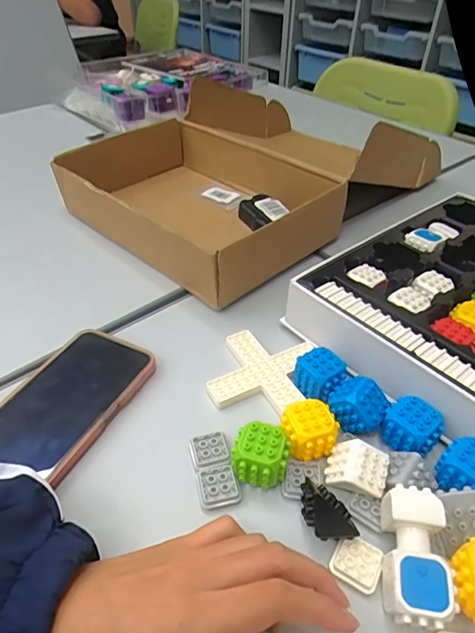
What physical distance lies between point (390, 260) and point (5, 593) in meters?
0.409

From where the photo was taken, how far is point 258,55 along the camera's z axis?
2.274 metres

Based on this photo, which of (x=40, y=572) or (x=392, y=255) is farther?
(x=392, y=255)

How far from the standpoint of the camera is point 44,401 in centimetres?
33.7

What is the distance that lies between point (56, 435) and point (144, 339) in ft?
0.398

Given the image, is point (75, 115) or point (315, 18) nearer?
point (75, 115)

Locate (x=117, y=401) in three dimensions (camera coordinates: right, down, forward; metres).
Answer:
(-0.094, 0.067, 0.347)

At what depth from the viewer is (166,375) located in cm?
38.2

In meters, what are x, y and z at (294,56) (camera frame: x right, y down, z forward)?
(0.263, -1.190, 2.045)

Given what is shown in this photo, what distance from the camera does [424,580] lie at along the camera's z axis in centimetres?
23.6

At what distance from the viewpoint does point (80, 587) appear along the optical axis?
0.717 feet

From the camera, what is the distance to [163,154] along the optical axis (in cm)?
66.3

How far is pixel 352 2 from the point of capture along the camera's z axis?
177.2 centimetres

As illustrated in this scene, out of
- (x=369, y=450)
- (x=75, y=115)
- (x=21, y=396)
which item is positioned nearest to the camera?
(x=369, y=450)

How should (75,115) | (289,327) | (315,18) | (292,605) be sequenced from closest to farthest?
(292,605), (289,327), (75,115), (315,18)

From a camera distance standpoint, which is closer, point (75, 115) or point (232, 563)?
point (232, 563)

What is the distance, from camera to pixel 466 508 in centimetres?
26.6

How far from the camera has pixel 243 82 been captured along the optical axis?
2.815 feet

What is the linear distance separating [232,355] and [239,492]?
0.439 feet

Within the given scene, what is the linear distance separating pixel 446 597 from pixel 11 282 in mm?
933

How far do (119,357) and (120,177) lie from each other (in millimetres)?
371

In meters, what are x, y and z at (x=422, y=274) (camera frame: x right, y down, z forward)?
(0.173, -0.039, 0.416)

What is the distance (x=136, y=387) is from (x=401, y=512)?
0.214 m
